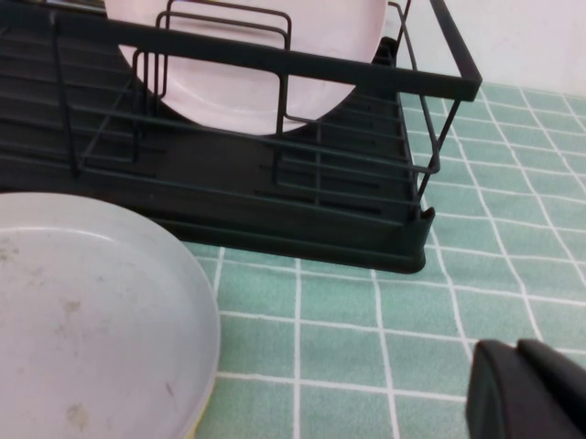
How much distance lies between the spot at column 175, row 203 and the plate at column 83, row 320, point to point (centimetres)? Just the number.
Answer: 9.6
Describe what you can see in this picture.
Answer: A black dish rack holding a pale plate stands on a green tiled surface, with another pale round plate in front of it and a dark gripper tip at the lower right.
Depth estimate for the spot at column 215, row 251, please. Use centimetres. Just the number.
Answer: 33.2
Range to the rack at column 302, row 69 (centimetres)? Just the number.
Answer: 28.5
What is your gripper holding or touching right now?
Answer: Nothing that can be seen.
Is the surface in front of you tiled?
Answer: Yes, it is.
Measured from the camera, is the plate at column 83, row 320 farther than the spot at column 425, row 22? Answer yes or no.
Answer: No.
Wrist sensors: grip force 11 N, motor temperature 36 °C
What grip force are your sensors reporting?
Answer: The grip force reading is 11 N.
